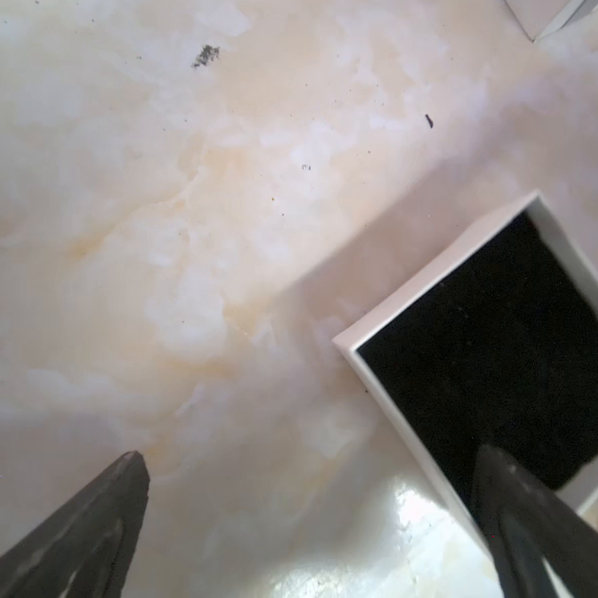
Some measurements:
**Question:** how far forward along the tool axis is the box @ column 502, row 352 relative to the finger tips
**Answer:** 2.2 cm

**Question:** how far left right up down to get on the box @ column 502, row 352
**Answer:** 6.0 cm to the right, 2.1 cm up

